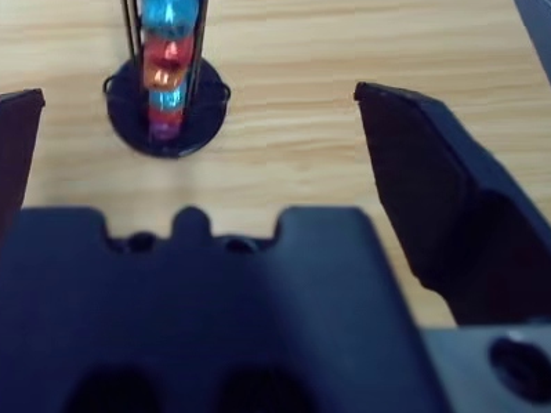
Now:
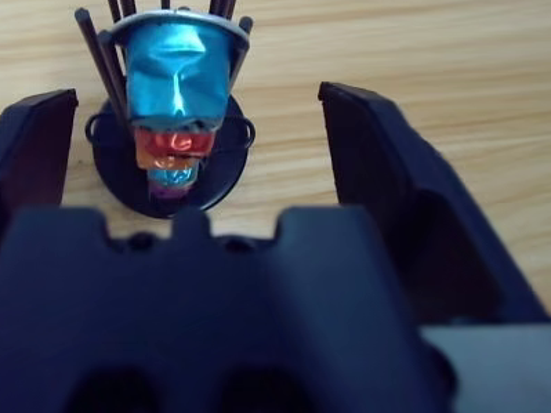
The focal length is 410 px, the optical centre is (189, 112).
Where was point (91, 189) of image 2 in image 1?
[106, 136]
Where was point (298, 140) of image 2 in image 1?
[269, 105]
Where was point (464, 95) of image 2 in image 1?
[401, 76]
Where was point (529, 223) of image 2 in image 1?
hidden
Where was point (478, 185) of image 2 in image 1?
hidden
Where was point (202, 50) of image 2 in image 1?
out of view
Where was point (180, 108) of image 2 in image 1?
[177, 16]
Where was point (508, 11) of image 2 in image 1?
[440, 14]
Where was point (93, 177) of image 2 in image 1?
[107, 126]
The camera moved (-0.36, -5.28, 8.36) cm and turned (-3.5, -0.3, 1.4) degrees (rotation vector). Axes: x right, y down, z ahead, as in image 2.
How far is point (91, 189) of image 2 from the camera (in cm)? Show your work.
Same point in image 1: (106, 136)
Lens distortion: small
Corrected for the turn = (106, 136) rotated by (3.5, 0.3, -1.4) degrees = (109, 113)
Disparity in y = 113 - 189 = -76 px
Pixels from centre = 113 - 112 = 1 px
Depth = (focal length * move down - pixels from centre * move ahead) / disparity = (410 * (-5.28) - 1 * 8.36) / (-76) = (-2164.8 - 8.36) / (-76) = -2173.16 / (-76) = 28.6 cm
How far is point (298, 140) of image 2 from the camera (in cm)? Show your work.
Same point in image 1: (269, 105)
Lens distortion: small
Corrected for the turn = (269, 105) rotated by (3.5, 0.3, -1.4) degrees = (271, 78)
Disparity in y = 78 - 140 = -62 px
Pixels from centre = 78 - 112 = -34 px
Depth = (focal length * move down - pixels from centre * move ahead) / disparity = (410 * (-5.28) - (-34) * 8.36) / (-62) = (-2164.8 - (-284.24)) / (-62) = -1880.56 / (-62) = 30.3 cm
